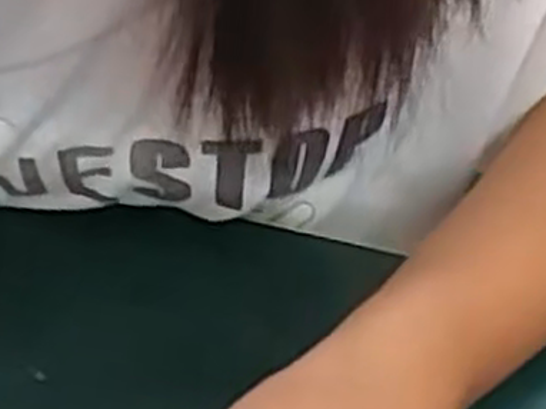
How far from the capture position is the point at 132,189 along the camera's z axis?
0.342 m

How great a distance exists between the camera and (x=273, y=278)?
34.9cm

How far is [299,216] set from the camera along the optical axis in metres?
0.376

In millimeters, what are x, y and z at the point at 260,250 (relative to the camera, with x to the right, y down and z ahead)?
(-4, 15, 354)

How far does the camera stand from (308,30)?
26.8 cm

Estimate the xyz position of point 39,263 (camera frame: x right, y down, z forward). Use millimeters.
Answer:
(-81, 20, 363)

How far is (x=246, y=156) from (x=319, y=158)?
0.082 feet

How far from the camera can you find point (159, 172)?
328 millimetres

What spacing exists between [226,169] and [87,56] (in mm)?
62

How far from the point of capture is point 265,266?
0.351 meters

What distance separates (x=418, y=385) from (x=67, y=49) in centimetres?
12.7

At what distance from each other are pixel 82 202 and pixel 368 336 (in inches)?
5.31

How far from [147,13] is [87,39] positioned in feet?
0.061

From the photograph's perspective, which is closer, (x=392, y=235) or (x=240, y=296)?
(x=240, y=296)

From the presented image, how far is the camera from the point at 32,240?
1.198ft

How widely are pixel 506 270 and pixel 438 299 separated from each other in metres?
0.029

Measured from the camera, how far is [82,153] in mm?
325

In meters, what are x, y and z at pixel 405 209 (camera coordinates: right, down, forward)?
(0.050, 0.002, 0.415)

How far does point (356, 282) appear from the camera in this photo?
0.341m
